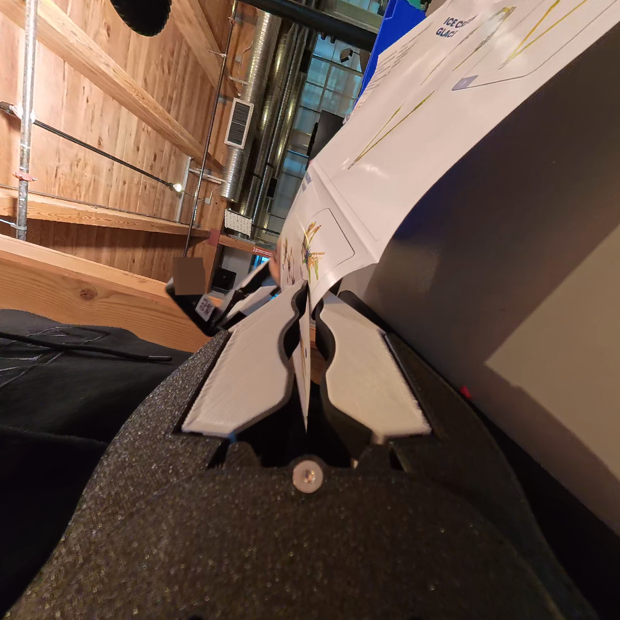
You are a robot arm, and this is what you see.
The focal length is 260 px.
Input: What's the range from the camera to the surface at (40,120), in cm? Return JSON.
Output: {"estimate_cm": 212}
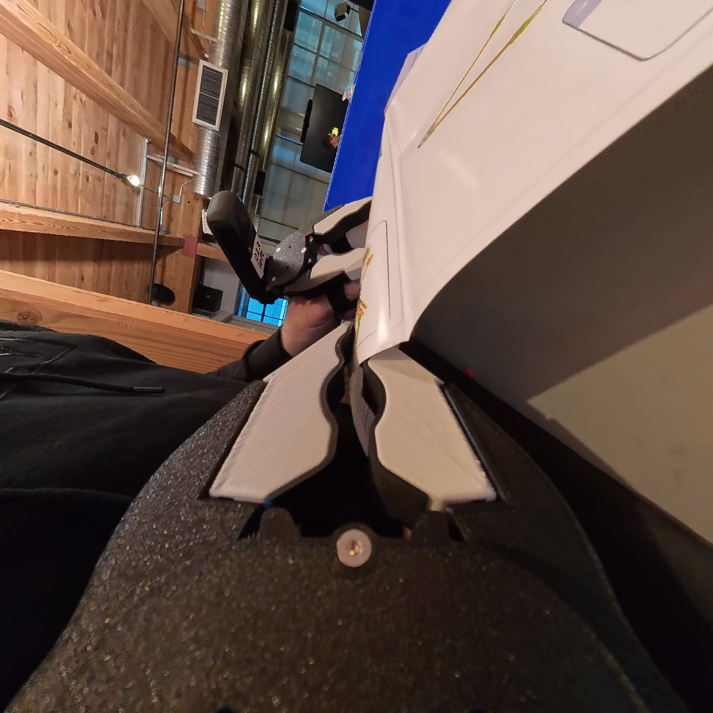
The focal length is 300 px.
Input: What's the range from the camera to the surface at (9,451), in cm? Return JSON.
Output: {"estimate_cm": 19}
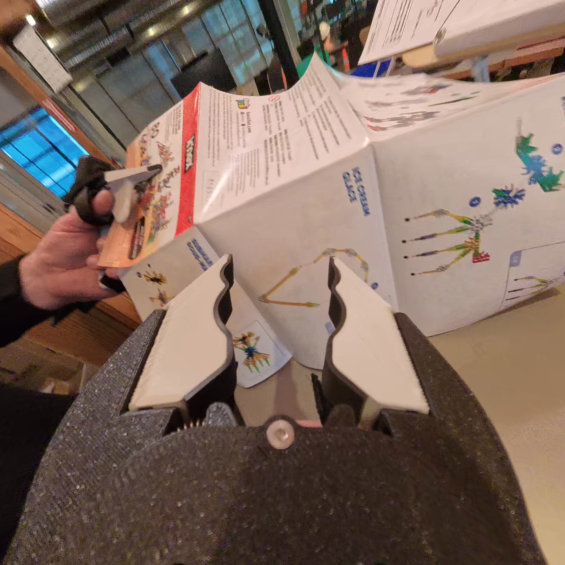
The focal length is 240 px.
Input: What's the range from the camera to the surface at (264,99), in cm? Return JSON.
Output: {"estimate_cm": 25}
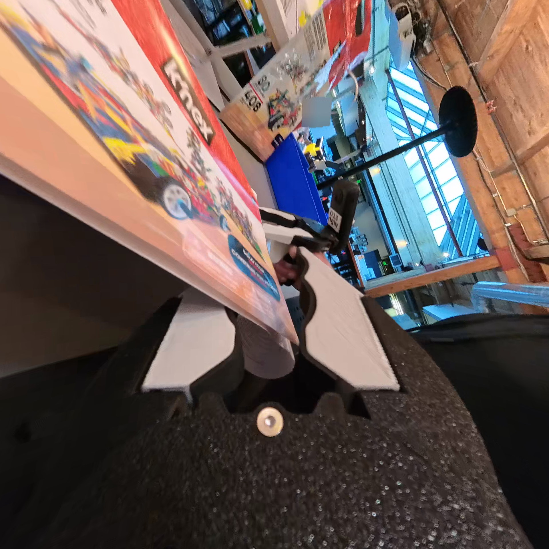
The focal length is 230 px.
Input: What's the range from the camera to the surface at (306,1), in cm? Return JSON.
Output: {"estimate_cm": 43}
